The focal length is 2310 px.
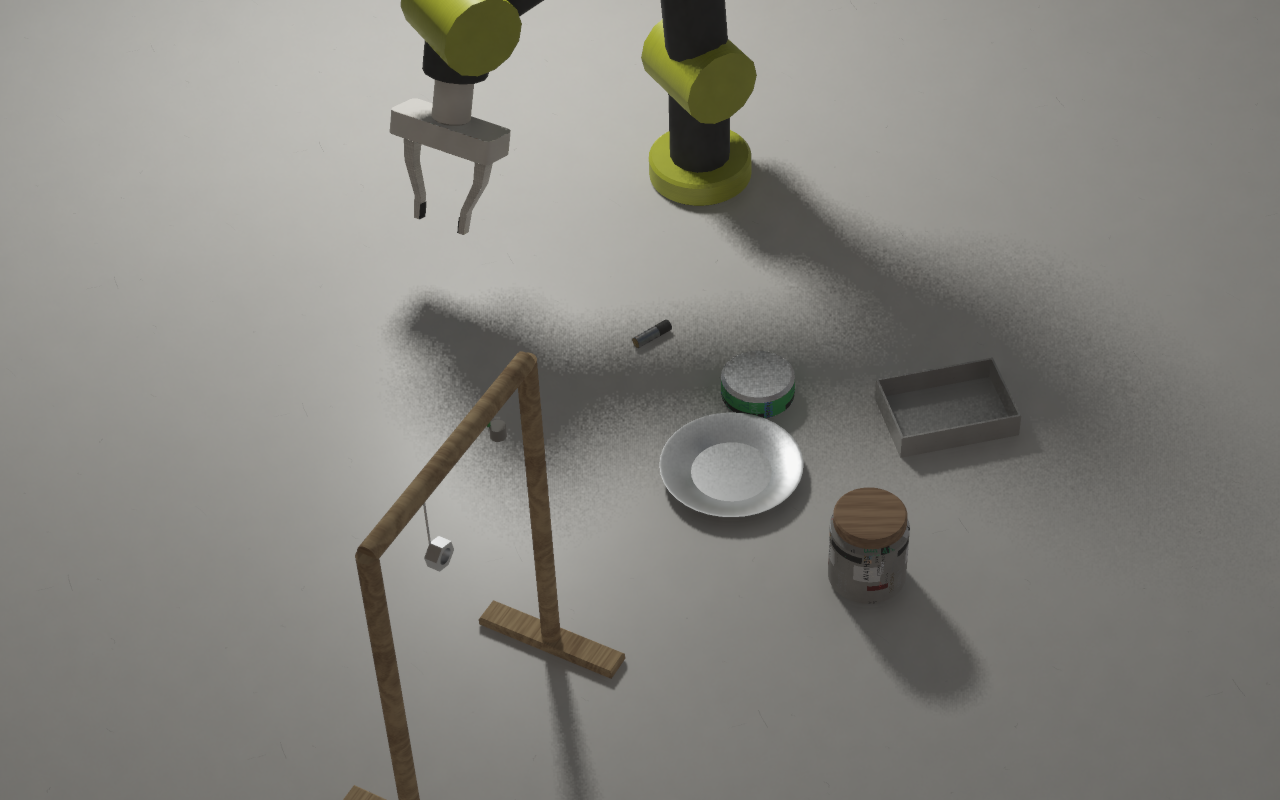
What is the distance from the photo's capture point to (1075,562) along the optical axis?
2.476 metres

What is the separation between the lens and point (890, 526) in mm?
2384

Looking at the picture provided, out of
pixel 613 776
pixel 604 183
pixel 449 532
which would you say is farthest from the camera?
pixel 604 183

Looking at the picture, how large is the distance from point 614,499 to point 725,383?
0.196 meters

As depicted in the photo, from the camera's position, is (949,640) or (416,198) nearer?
(949,640)

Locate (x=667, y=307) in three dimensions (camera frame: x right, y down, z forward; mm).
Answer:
(33, -112, 2781)

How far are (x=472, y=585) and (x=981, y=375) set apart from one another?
0.648 m

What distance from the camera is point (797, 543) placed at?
2508 millimetres

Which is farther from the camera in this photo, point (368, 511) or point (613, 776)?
point (368, 511)

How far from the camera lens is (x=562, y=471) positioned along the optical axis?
2.594 meters

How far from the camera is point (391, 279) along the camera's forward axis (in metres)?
2.832

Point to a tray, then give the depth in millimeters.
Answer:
[947, 407], 2643 millimeters

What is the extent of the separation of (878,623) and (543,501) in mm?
409

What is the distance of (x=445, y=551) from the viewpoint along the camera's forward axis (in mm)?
2086

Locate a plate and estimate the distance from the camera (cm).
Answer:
[731, 464], 258.8 cm

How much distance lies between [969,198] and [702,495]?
61.2 centimetres

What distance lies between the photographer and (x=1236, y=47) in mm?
3112

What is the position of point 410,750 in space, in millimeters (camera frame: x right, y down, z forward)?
(-215, 328, 2157)

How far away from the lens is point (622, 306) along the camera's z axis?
9.137 feet
